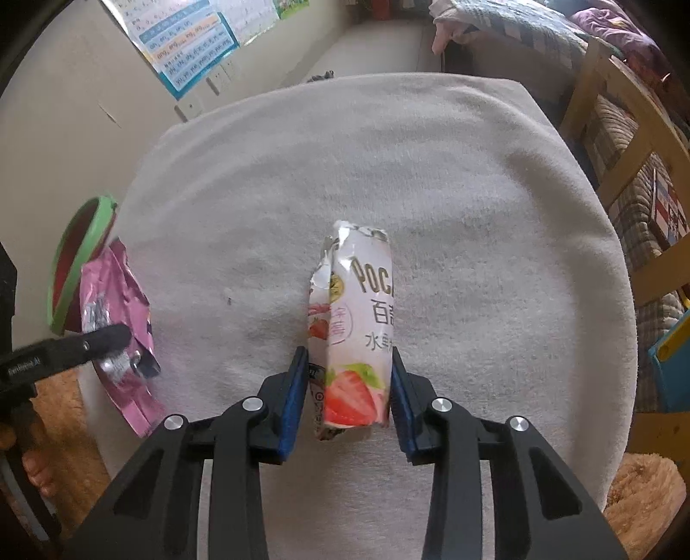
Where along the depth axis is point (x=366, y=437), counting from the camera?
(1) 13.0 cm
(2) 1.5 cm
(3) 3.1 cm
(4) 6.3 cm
(1) 13.0 cm
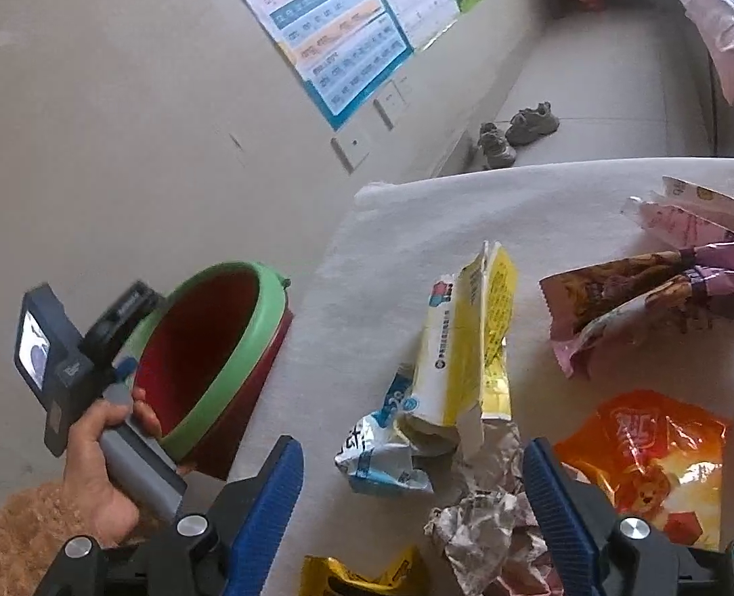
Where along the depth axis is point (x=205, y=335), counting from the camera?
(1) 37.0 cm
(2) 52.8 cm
(2) 52.8 cm
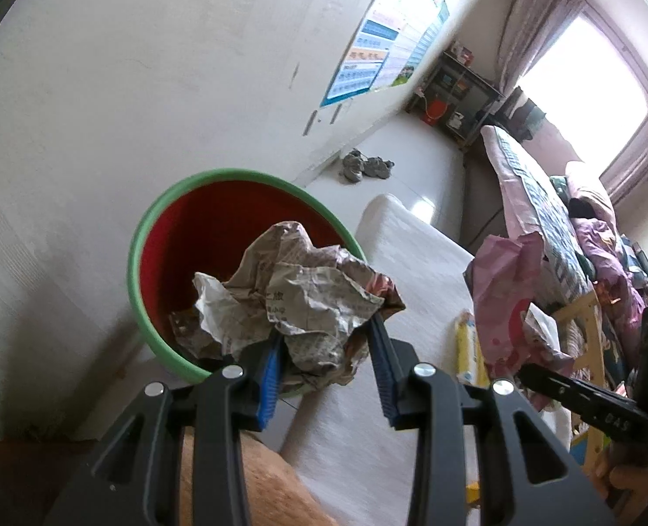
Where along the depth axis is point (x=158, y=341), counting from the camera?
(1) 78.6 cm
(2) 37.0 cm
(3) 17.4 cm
(3) 17.4 cm
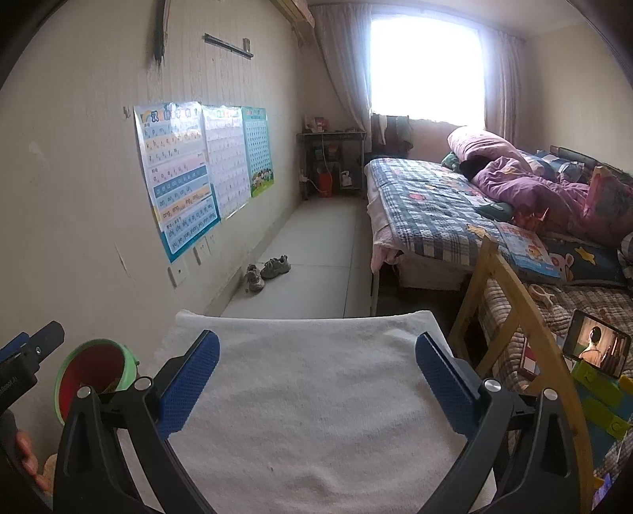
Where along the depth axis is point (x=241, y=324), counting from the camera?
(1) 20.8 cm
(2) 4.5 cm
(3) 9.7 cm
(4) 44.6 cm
(4) 44.6 cm
